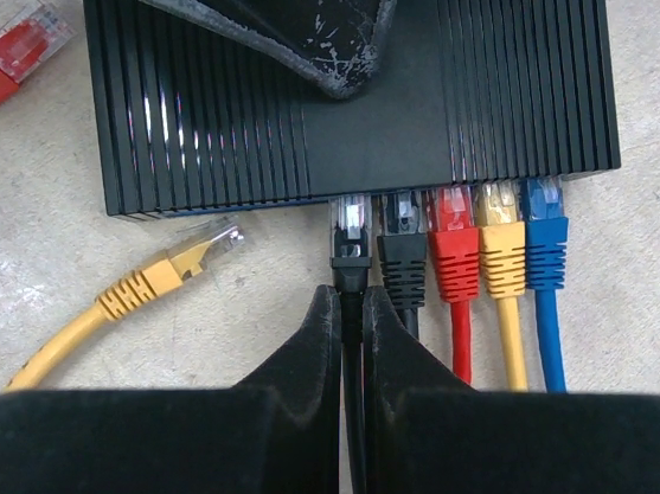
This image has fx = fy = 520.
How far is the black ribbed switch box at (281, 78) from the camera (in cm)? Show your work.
True size ≈ 13.6 cm
Edges: (95, 96), (608, 48)
Size in the image = √((608 − 95)² + (96 − 48)²) = 515 px
Distance from the camera = focal length × true size ÷ size in the image = 520 × 13.6 ÷ 515 = 13.7 cm
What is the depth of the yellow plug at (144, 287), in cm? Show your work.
True size ≈ 7.5 cm
Edges: (13, 377), (235, 225)
Size in the image = √((235 − 13)² + (377 − 225)²) = 269 px
Distance from the camera = focal length × true size ÷ size in the image = 520 × 7.5 ÷ 269 = 14.5 cm
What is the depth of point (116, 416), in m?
0.03
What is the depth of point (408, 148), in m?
0.14
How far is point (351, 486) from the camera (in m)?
0.07
